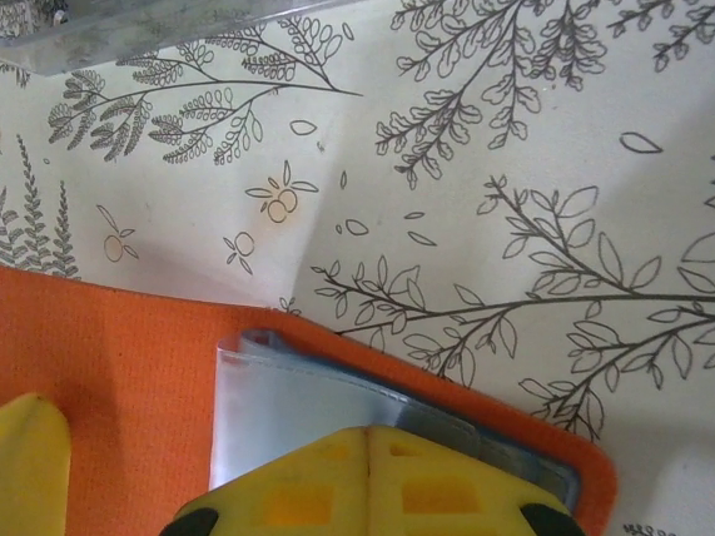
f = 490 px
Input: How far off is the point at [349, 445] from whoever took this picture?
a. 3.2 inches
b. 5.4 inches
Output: a
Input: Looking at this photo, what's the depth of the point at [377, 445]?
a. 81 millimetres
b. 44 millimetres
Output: a
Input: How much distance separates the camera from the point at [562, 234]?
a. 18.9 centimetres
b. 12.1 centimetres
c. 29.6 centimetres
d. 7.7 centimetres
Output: d
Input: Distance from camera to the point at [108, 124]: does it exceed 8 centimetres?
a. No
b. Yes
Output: b
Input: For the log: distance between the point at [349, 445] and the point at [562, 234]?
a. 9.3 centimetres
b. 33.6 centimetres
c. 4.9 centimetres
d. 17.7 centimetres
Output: c
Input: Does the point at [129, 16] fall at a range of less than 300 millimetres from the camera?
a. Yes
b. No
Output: a
